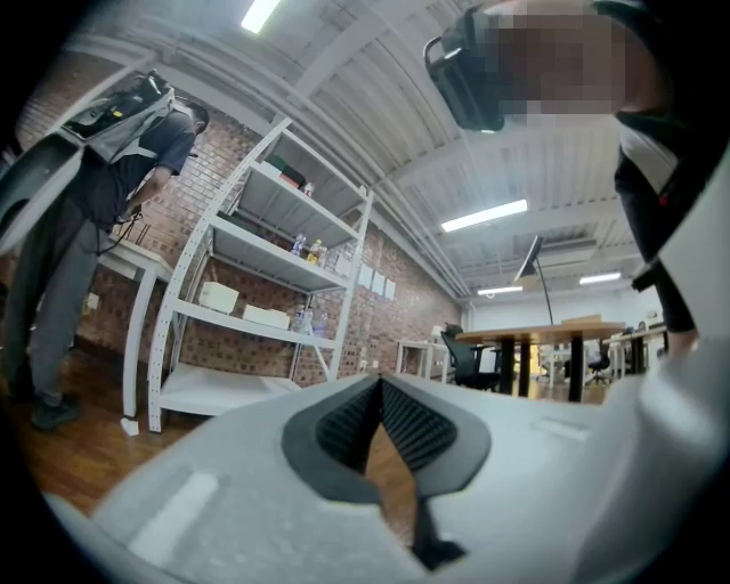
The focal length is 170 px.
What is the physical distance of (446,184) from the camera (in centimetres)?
206.7

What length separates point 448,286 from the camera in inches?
168.59

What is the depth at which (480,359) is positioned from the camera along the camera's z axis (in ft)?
4.325

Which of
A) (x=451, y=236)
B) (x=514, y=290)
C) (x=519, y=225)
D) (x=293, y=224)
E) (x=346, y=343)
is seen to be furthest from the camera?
(x=514, y=290)

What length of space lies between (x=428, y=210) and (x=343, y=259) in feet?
5.777

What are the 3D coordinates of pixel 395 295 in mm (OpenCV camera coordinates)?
(430, 85, 2502)

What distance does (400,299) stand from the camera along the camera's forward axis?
2598 mm

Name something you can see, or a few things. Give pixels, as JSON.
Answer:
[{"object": "standing person", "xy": [98, 171]}]

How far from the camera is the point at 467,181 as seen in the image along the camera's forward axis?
1.933m

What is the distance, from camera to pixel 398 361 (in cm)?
230.4

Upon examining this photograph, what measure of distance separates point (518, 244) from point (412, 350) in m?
3.015

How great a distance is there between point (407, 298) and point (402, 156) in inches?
80.97

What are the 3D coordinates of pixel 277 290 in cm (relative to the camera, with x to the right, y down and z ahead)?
(-73.5, 0.1, 134.4)

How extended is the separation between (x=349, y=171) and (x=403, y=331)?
2287mm

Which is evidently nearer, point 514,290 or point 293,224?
point 293,224

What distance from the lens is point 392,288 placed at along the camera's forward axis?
2.489 meters

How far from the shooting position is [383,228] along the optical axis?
2.542 meters

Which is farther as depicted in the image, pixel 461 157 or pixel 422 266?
pixel 422 266
